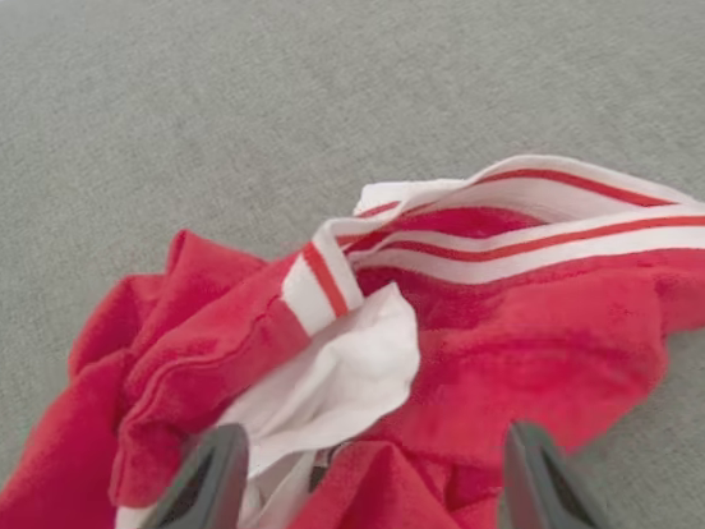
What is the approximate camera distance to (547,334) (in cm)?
15.5

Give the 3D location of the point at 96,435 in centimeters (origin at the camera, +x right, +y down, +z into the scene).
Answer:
(-6.5, 4.3, 15.8)

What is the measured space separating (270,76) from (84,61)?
114 millimetres

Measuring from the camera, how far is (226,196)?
0.914 ft

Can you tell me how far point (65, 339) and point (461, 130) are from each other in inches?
7.36

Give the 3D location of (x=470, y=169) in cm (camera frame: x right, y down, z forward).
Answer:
(4.9, -3.9, 26.8)

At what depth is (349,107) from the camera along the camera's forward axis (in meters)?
0.30

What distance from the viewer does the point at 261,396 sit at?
0.13 meters

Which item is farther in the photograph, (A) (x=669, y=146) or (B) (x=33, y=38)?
(B) (x=33, y=38)

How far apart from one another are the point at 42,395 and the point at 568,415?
0.20 metres

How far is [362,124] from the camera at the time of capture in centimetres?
29.1

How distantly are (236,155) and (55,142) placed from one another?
0.336 feet

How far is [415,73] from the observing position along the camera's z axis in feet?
1.01

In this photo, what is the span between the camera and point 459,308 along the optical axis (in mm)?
168

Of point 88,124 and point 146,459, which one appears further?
point 88,124

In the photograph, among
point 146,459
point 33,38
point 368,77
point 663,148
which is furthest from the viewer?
point 33,38

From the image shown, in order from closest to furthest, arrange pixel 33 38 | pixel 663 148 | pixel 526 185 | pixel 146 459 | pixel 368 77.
pixel 146 459 → pixel 526 185 → pixel 663 148 → pixel 368 77 → pixel 33 38

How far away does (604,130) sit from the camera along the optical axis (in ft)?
0.90

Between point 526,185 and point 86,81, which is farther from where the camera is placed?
point 86,81

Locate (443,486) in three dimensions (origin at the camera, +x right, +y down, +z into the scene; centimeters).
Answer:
(2.2, 5.3, 14.8)

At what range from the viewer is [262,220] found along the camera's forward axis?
0.27 metres

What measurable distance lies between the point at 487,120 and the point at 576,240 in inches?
4.87

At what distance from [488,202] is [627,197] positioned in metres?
0.04
